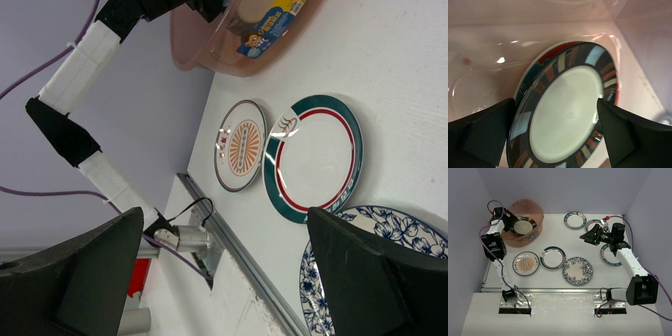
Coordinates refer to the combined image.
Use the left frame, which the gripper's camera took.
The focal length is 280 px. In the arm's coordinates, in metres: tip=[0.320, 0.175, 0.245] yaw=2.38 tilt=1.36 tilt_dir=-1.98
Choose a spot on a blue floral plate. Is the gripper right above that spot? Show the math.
Blue floral plate: pixel (400, 227)
Where the gripper would land: (428, 231)
Offset right in the image ~ -0.030 m
Offset up in the image ~ 0.007 m
Image right, in the arm's axes = (cos(yaw), sin(yaw)) = (cos(2.38), sin(2.38)) = (-0.724, 0.690)
Image up, in the arm's axes = (-sin(yaw), cos(yaw)) = (-0.690, -0.724)
Move = offset right * image right + offset up * image up = -0.030 * (-0.724, 0.690) + 0.007 * (-0.690, -0.724) = (0.017, -0.026) m
Target = tip + move = (0.320, 0.175) + (0.017, -0.026) = (0.337, 0.149) m
Length of the move = sqrt(0.017**2 + (-0.026)**2) = 0.031 m
Lined up (within 0.02 m)? 0.031 >= 0.02, so no
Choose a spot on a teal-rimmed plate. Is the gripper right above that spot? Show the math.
Teal-rimmed plate: pixel (315, 156)
Where the gripper would land: (428, 231)
Offset right in the image ~ -0.139 m
Offset up in the image ~ 0.127 m
Image right, in the arm's axes = (cos(yaw), sin(yaw)) = (cos(2.38), sin(2.38)) = (-0.724, 0.690)
Image up, in the arm's axes = (-sin(yaw), cos(yaw)) = (-0.690, -0.724)
Move = offset right * image right + offset up * image up = -0.139 * (-0.724, 0.690) + 0.127 * (-0.690, -0.724) = (0.013, -0.188) m
Target = tip + move = (0.320, 0.175) + (0.013, -0.188) = (0.333, -0.013) m
Length of the move = sqrt(0.013**2 + (-0.188)**2) = 0.188 m
Lined up (within 0.02 m)? 0.188 >= 0.02, so no
